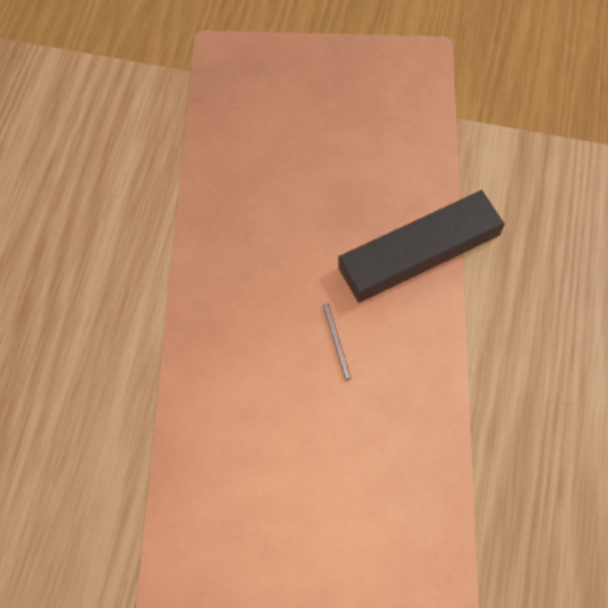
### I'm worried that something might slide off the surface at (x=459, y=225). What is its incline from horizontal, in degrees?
0 deg

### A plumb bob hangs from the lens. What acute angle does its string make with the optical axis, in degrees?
23 deg

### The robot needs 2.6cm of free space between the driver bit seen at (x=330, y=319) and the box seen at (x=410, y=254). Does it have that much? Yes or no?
no

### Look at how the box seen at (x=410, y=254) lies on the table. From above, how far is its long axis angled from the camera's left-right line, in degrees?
27 deg

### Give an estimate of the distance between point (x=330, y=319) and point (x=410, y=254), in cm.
7.2cm

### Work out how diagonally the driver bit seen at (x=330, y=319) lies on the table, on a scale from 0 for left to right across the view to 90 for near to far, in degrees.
75 deg

